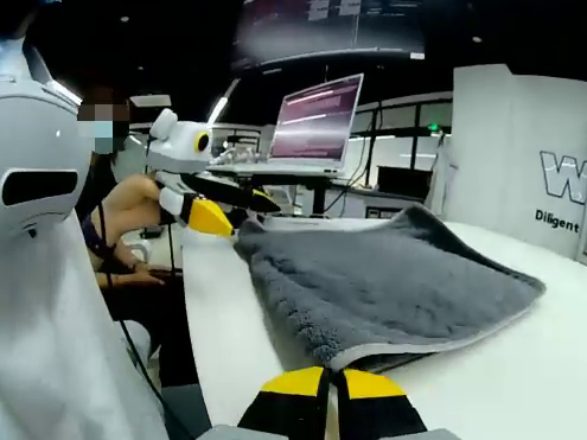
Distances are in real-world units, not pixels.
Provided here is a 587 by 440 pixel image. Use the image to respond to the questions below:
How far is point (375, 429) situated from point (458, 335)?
139mm

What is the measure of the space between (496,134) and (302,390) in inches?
119.44

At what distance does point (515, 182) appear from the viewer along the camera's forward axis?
1.82 meters

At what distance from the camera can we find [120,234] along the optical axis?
270 millimetres

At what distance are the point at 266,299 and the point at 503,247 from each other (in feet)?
2.57

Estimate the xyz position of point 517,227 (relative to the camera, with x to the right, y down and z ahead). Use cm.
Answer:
(226.7, -1.8, 181.3)

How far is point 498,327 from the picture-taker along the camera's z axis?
0.500 feet

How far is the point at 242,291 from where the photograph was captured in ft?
0.78

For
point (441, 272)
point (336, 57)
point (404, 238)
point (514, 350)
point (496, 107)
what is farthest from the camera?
point (496, 107)

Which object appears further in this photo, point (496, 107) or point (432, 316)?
point (496, 107)

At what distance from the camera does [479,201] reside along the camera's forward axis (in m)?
2.16

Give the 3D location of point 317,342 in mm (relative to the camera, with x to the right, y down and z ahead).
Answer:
(12, 70, 132)

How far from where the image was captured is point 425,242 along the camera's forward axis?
1.356 ft

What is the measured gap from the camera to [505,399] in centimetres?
8.4

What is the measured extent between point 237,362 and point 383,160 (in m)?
4.78

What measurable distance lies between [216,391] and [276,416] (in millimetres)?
70

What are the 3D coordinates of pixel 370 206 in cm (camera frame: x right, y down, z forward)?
(73.7, -13.5, 234.4)

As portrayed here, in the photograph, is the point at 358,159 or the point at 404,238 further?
the point at 358,159

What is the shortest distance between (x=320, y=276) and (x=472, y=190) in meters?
2.78

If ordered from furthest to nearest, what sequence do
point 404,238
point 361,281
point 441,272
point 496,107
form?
point 496,107 > point 404,238 > point 441,272 > point 361,281

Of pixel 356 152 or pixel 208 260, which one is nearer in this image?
pixel 208 260

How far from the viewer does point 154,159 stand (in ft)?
0.90

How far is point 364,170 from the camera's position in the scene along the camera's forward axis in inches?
186.44
